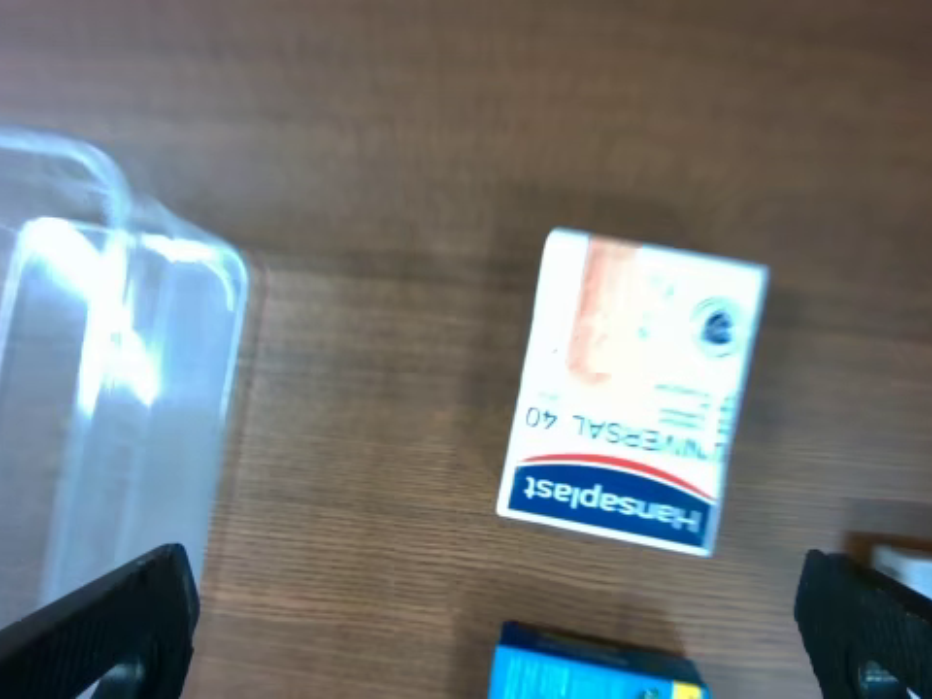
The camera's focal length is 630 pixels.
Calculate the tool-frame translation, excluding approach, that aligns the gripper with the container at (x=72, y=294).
19.7 cm left and 2.3 cm down
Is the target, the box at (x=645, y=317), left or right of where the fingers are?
Right
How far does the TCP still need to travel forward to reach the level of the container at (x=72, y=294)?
18.9 cm
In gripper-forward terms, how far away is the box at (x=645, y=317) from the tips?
13.8 cm
